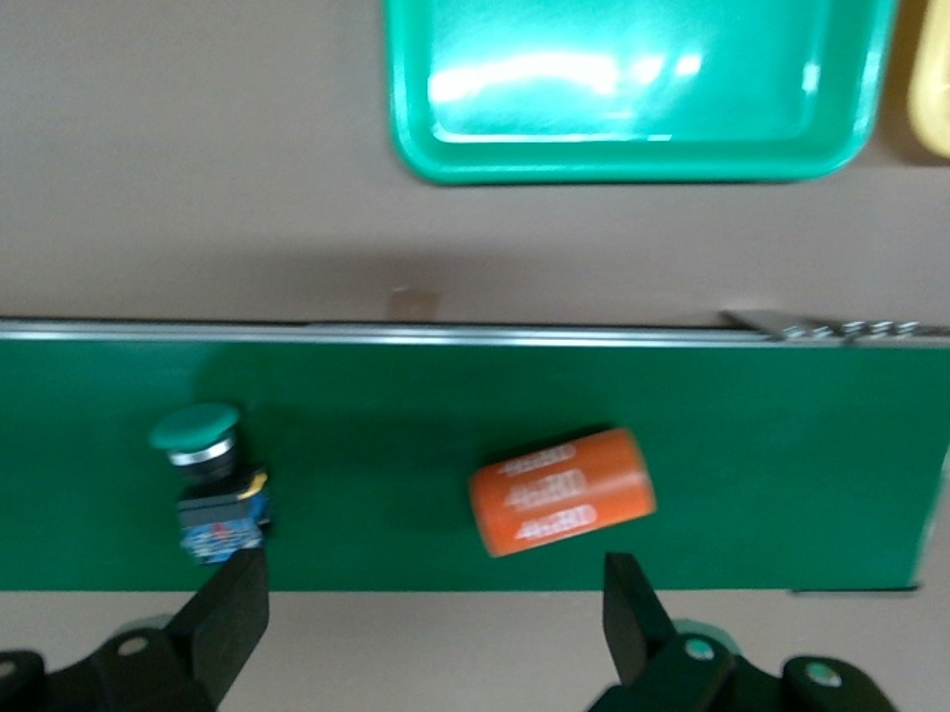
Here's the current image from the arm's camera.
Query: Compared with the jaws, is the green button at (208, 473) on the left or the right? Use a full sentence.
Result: With the gripper as reference, the green button at (208, 473) sits to the left.
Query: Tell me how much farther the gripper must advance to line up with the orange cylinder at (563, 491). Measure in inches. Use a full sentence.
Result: Along where the gripper points, the separation between its tips and the orange cylinder at (563, 491) is 4.5 inches.
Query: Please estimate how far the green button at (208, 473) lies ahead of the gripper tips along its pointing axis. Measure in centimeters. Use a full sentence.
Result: Along the gripper's pointing direction, the green button at (208, 473) lies ahead of the fingertips by 12.2 centimeters.
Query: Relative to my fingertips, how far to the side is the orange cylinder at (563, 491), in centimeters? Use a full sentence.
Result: The left/right gap between the gripper fingers and the orange cylinder at (563, 491) measures 5.3 centimeters to the right.
